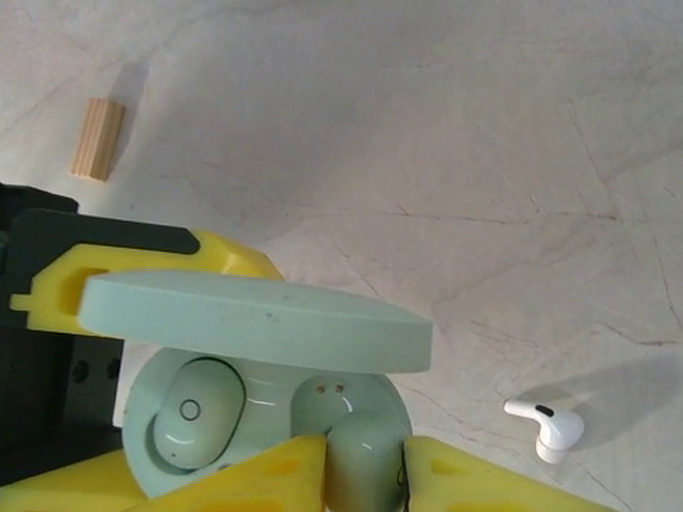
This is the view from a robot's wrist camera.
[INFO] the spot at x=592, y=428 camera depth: 219 mm.
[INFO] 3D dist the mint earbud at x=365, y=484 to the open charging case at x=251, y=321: 34 mm.
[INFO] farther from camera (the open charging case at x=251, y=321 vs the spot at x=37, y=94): The spot at x=37, y=94.
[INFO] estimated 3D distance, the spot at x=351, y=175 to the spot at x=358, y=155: 11 mm.
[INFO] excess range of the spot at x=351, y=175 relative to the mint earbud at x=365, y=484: 214 mm.
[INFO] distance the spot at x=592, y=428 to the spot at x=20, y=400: 203 mm.
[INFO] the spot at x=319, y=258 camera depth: 303 mm.
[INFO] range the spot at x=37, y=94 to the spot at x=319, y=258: 348 mm.
